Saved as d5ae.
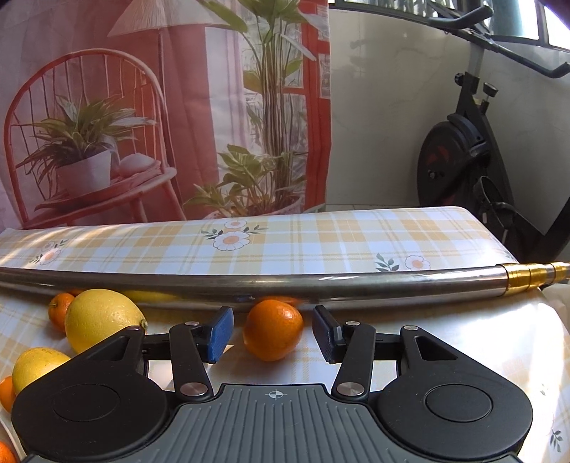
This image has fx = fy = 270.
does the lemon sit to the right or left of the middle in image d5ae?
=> left
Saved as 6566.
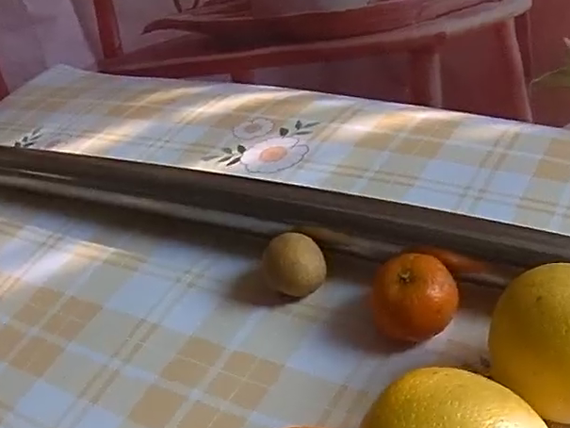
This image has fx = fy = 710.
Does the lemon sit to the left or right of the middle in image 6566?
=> right
